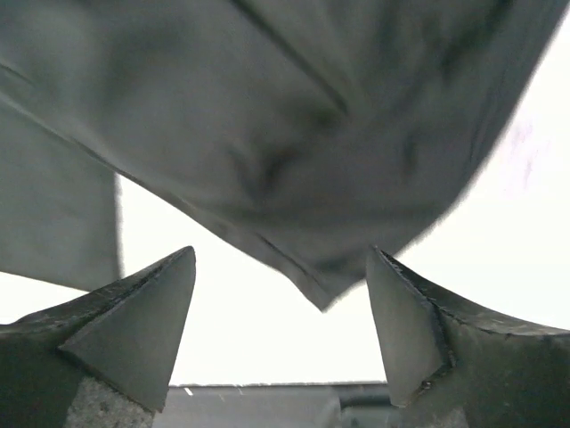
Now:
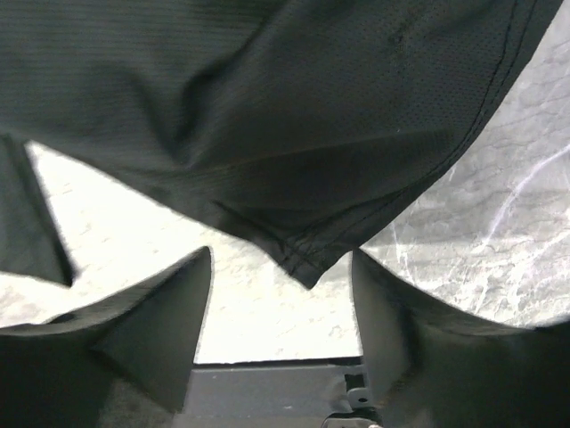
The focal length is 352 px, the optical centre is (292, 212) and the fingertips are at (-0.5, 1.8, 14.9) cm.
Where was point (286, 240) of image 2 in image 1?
[309, 271]
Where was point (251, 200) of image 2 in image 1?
[292, 238]
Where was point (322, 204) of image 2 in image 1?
[342, 246]
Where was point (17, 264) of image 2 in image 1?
[81, 278]
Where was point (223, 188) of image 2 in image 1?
[277, 230]
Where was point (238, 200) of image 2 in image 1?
[283, 238]
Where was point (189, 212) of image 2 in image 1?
[241, 246]
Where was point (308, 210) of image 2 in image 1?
[330, 250]
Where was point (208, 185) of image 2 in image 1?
[267, 226]
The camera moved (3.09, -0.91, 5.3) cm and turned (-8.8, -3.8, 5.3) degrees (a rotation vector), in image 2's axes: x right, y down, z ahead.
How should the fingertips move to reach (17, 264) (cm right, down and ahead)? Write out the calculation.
Match in image 1: (81, 278)
Lens distortion: small
Corrected for the turn = (81, 278) rotated by (8.8, 3.8, -5.3) degrees = (119, 239)
Shift in x = 119 - 17 = 102 px
Pixels from centre = 119 - 292 = -173 px
Depth = (focal length · move right - pixels from centre · move ahead) / shift = (352 · 3.09 - (-173) · 5.3) / 102 = (1087.68 - (-916.9)) / 102 = 2004.58 / 102 = 19.7 cm
Right of the camera ≈ -15.6 cm
Down from the camera ≈ 3.0 cm
From the fingertips = (right, down, depth) - fingertips = (-15.6, 3.0, 19.7) - (-0.5, 1.8, 14.9) = (-15.1, 1.2, 4.8) cm
Would closing now pinch that exact spot? no
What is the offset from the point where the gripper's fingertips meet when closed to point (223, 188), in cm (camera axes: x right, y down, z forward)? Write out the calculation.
Match in image 1: (277, 230)
Lens distortion: small
Corrected for the turn = (277, 230) rotated by (8.8, 3.8, -5.3) degrees = (300, 176)
Shift in x = 300 - 223 = 77 px
Pixels from centre = 300 - 292 = 8 px
Depth = (focal length · move right - pixels from centre · move ahead) / shift = (352 · 3.09 - 8 · 5.3) / 77 = (1087.68 - 42.4) / 77 = 1045.28 / 77 = 13.6 cm
Right of the camera = (x - centre x) · depth / focal length = (223 - 292) · 13.6 / 352 = -2.7 cm
Down from the camera = (y - centre y) · depth / focal length = (188 - 212) · 13.6 / 352 = -0.9 cm
From the fingertips = (right, down, depth) - fingertips = (-2.7, -0.9, 13.6) - (-0.5, 1.8, 14.9) = (-2.2, -2.7, -1.3) cm
Would closing now pinch that exact spot? no
